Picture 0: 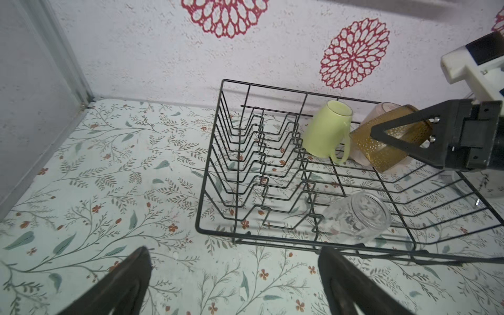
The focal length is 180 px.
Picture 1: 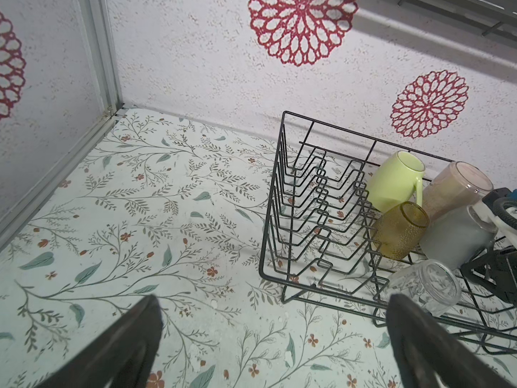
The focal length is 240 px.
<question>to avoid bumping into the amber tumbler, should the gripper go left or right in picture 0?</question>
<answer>left</answer>
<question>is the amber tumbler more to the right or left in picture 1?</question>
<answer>right</answer>
